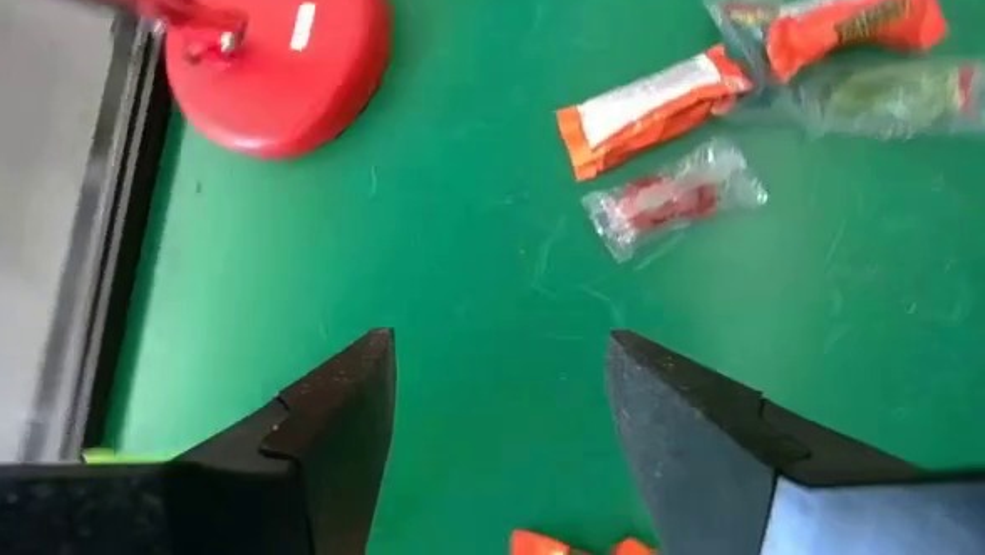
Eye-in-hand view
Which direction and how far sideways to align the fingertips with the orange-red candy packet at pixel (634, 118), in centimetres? right: 7.8 centimetres
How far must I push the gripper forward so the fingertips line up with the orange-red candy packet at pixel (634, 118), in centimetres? approx. 17.8 centimetres
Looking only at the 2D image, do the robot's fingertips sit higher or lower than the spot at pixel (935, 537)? higher
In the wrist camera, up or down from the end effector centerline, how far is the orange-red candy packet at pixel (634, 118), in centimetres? up: 2.9 centimetres
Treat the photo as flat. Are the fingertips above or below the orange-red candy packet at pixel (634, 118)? below
